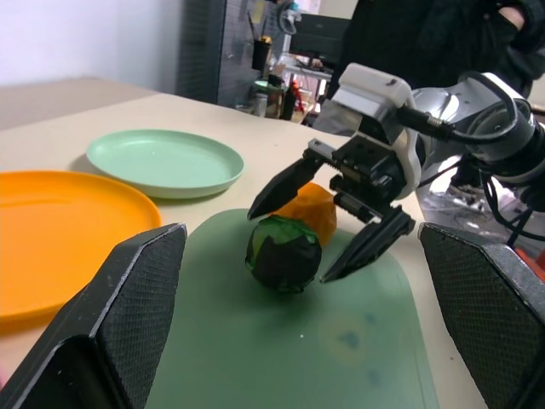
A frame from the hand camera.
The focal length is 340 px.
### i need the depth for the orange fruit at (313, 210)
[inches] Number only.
11.5

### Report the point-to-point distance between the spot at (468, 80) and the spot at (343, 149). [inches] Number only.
5.3

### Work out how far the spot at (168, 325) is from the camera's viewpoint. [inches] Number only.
3.3

